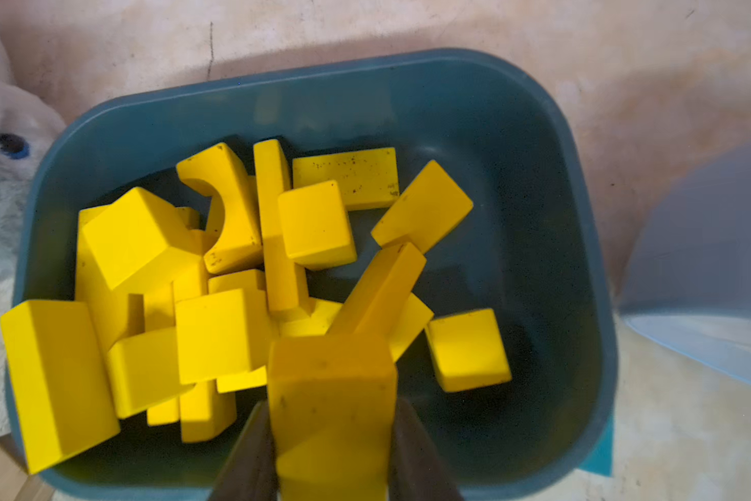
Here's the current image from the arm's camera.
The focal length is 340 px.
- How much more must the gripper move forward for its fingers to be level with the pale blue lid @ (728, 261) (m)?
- 0.042 metres
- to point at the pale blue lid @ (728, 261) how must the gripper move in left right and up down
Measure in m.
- 0.138 metres to the right, 0.026 metres up
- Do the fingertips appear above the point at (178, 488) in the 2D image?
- yes
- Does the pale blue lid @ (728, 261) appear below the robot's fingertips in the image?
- no
